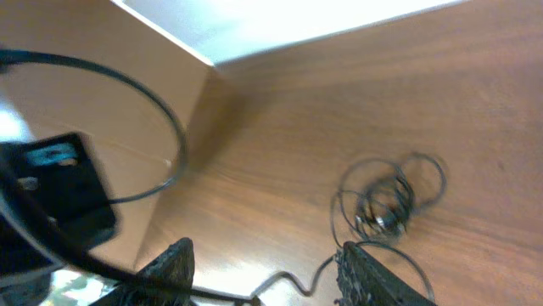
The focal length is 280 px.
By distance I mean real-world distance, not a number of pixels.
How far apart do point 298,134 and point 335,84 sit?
5.50 inches

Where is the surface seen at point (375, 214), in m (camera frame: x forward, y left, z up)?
(0.457, -0.177, -0.103)

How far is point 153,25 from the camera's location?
36.01 inches

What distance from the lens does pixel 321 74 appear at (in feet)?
2.168

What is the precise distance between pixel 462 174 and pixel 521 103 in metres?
0.122

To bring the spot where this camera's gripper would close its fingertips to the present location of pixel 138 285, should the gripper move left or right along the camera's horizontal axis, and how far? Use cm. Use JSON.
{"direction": "left", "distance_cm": 3.0}

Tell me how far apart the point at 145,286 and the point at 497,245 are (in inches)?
16.92

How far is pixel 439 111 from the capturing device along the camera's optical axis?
1.464 ft

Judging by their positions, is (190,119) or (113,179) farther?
(190,119)

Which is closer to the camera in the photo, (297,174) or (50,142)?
(50,142)

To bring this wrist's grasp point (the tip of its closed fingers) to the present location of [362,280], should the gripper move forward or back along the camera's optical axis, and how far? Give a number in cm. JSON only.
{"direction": "back", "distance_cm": 2.2}

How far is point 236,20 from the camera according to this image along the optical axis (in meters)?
0.764

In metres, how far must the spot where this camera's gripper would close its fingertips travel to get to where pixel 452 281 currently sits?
0.384

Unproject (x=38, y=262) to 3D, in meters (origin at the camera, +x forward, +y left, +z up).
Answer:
(0.127, 0.107, -0.051)

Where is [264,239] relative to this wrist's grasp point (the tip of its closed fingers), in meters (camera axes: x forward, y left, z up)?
(0.506, 0.010, -0.153)

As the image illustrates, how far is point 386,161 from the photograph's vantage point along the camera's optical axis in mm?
477

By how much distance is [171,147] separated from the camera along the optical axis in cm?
101.2

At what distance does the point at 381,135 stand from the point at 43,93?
0.855 metres

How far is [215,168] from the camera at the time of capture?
2.686 feet

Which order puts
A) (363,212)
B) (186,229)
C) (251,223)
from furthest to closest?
(186,229)
(251,223)
(363,212)

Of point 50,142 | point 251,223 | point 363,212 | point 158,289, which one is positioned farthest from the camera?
point 251,223

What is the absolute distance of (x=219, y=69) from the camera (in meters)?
1.035

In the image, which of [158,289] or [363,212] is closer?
[158,289]

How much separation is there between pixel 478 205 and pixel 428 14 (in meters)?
0.369

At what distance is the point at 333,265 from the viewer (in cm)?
47.8

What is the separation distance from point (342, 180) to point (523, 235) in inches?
10.23

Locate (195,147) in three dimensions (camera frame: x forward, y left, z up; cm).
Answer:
(94.8, 25.3, 1.8)
